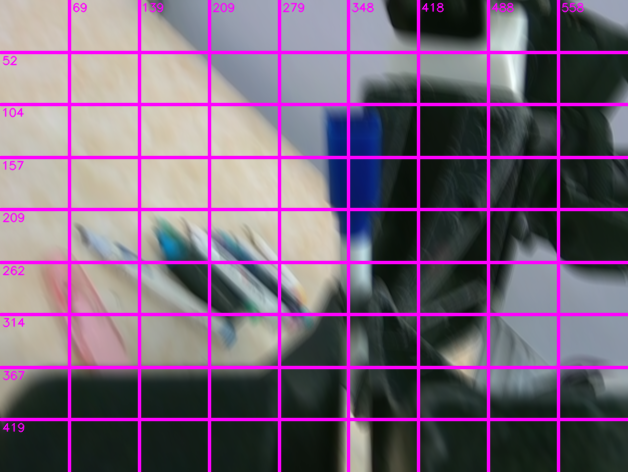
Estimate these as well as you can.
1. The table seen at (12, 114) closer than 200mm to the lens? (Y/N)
N
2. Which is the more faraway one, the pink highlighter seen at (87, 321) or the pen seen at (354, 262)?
the pink highlighter
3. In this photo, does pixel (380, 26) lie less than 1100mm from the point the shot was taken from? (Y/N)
Y
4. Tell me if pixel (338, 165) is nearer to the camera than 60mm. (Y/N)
N
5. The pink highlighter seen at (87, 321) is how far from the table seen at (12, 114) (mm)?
216mm
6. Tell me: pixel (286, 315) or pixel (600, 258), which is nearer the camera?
pixel (600, 258)
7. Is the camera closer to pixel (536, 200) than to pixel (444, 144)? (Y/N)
N
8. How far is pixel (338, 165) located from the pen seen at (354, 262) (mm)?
29mm
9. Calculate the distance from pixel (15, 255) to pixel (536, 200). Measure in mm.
338mm
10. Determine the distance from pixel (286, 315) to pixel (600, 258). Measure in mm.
271mm
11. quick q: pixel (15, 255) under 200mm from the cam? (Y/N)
N
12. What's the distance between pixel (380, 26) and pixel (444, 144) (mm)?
526mm
